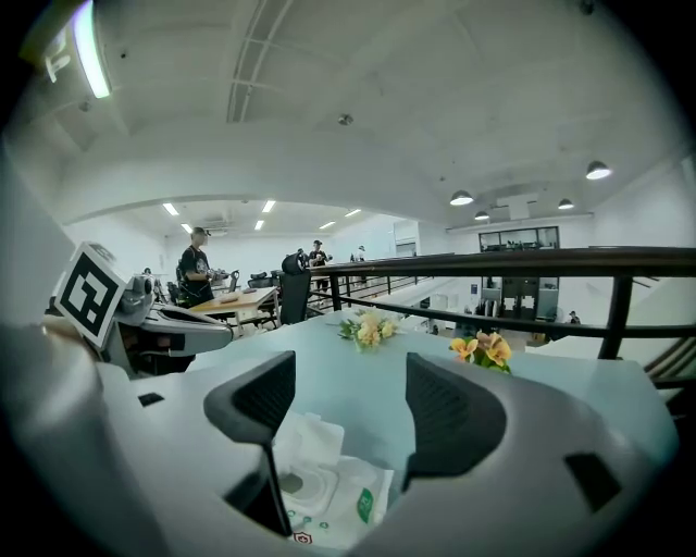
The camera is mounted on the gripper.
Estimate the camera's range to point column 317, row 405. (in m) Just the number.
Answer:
0.270
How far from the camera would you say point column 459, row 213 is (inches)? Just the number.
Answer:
197.7
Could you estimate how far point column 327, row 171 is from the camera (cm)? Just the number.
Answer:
256.2
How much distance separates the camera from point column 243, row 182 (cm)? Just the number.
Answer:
184.2
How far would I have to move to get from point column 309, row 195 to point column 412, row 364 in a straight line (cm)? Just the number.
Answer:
282.6
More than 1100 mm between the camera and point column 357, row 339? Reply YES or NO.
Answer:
NO.
